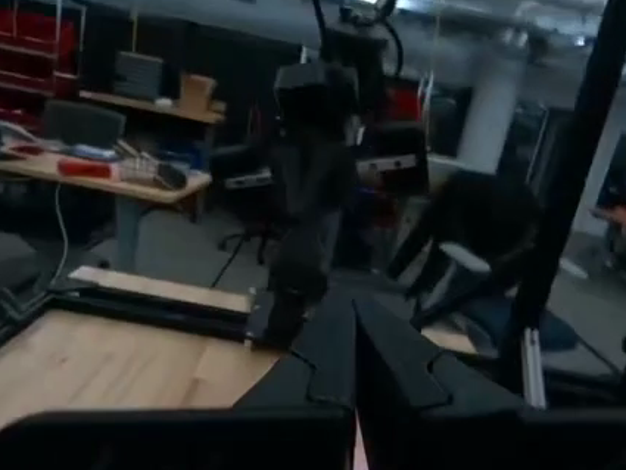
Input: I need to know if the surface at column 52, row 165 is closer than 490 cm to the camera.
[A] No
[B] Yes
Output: [B] Yes
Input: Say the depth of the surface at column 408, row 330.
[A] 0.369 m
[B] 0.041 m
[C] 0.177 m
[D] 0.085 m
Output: [D] 0.085 m
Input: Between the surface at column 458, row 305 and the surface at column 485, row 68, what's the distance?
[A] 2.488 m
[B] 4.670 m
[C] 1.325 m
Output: [B] 4.670 m
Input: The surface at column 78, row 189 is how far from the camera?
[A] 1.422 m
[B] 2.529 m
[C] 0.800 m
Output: [B] 2.529 m
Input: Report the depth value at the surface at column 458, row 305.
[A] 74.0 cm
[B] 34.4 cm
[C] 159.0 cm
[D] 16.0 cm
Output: [A] 74.0 cm
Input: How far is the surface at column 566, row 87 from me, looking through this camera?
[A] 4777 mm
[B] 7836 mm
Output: [A] 4777 mm
